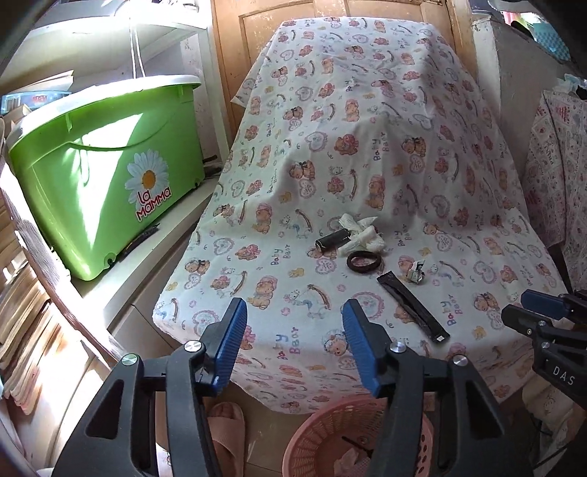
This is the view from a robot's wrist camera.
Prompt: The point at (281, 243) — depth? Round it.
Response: around 0.31 meters

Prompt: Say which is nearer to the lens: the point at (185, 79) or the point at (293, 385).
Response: the point at (293, 385)

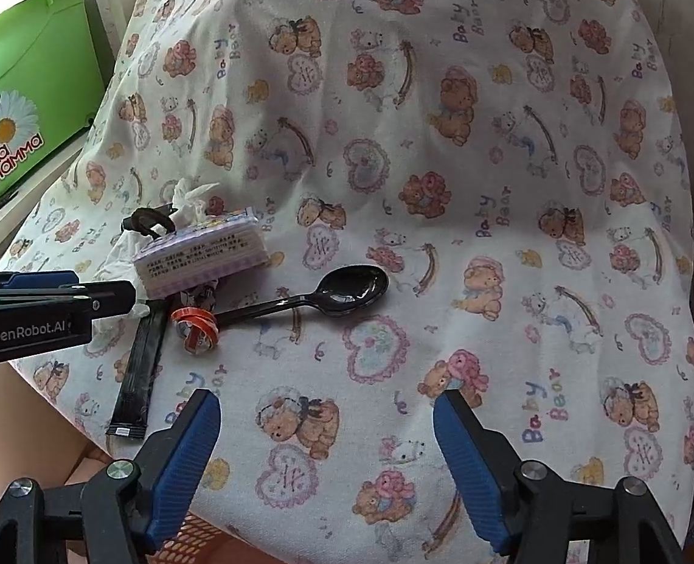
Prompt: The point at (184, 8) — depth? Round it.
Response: around 0.24 meters

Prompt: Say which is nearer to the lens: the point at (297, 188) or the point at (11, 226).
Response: the point at (297, 188)

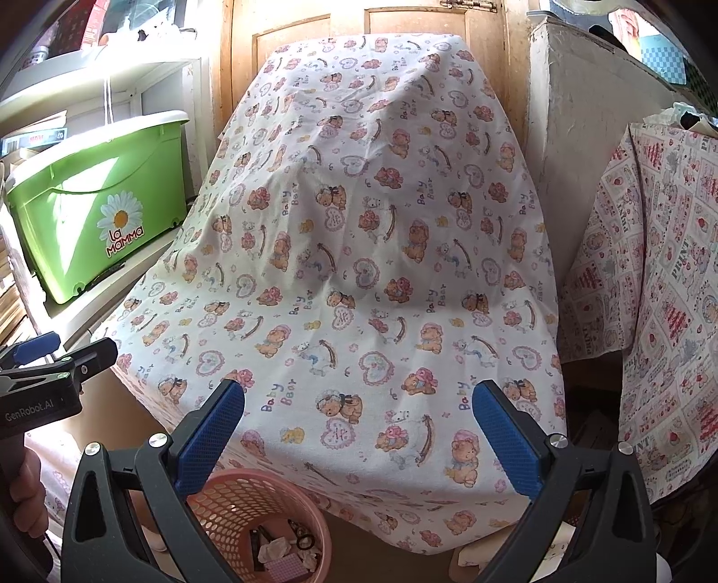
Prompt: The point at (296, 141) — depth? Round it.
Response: around 0.31 meters

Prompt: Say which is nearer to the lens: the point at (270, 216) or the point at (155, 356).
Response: the point at (155, 356)

